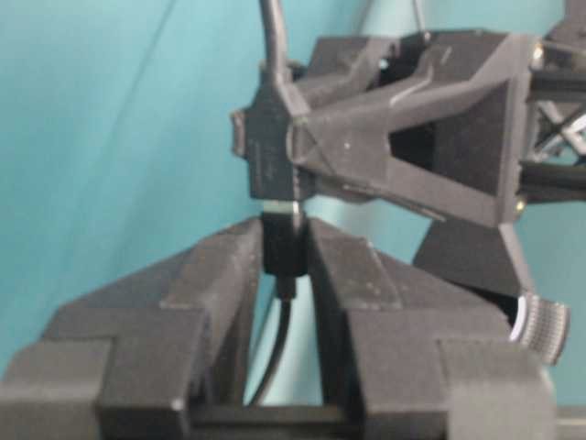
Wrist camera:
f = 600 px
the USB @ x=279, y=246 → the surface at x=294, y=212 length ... 0.01 m.
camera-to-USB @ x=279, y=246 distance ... 0.16 m.
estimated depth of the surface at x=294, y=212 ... 0.15 m.
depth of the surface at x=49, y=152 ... 0.29 m.
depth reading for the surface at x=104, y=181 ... 0.32 m.
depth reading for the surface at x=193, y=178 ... 0.38 m.
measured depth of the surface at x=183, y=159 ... 0.36 m.
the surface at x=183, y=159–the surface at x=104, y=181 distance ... 0.06 m.
